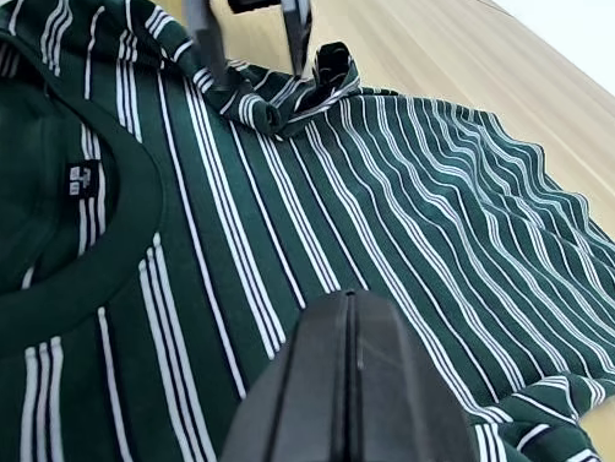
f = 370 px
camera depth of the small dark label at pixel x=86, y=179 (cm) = 17.8
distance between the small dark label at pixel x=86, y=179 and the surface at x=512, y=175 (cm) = 34.7
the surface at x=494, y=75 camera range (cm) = 55.1
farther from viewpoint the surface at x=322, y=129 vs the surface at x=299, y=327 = surface at x=322, y=129
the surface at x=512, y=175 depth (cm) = 35.6
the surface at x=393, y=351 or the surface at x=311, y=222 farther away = surface at x=311, y=222
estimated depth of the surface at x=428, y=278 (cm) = 22.3
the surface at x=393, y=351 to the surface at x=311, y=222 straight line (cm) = 15.8
